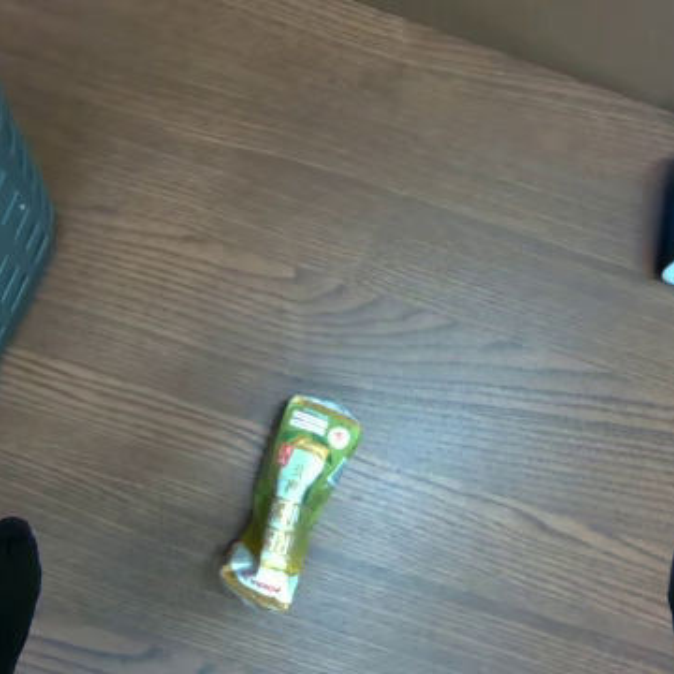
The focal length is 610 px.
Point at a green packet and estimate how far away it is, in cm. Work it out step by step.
Position in the image: (315, 440)
Edges: (247, 601), (331, 403)
Span in pixels = √((331 - 247)² + (601 - 403)²) = 215 px
True span ≈ 13.5 cm
Distance from the camera = focal length · true span / span in pixels = 610 · 13.5 / 215 = 38.3 cm
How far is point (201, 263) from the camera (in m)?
0.466
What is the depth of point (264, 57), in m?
0.510
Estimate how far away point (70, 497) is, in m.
0.419
